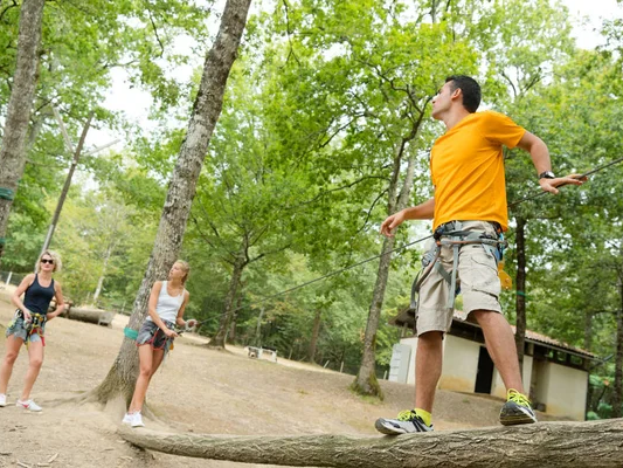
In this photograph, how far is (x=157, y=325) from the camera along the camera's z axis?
5578 millimetres

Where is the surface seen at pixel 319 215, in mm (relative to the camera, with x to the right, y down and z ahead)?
(247, -540, 15742)

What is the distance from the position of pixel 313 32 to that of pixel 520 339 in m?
10.7

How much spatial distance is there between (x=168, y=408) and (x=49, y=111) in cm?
1617

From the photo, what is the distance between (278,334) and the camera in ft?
147

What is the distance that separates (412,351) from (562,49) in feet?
47.9

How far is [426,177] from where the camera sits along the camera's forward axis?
17.1 metres

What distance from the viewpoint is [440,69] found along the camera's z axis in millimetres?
11763

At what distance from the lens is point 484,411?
15703 millimetres

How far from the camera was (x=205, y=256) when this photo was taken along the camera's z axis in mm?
27379

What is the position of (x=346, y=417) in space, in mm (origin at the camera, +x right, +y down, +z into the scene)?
(742, 3859, 11147)

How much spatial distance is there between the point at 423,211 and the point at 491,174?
609 millimetres

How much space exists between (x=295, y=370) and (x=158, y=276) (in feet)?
39.7

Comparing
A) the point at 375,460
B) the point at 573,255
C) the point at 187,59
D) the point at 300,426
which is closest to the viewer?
the point at 375,460

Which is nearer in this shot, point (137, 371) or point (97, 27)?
point (137, 371)

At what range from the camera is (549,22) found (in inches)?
827

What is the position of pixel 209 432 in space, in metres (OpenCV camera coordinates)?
(-1.31, 2.56, 6.87)

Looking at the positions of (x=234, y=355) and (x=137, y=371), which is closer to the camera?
(x=137, y=371)

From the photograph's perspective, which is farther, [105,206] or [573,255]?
[105,206]

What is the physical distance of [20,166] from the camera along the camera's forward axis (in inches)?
393

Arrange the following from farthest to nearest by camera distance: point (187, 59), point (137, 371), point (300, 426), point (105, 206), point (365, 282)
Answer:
point (105, 206)
point (365, 282)
point (187, 59)
point (300, 426)
point (137, 371)

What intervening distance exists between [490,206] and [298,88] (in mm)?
11382

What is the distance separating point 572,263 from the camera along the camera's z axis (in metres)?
18.0
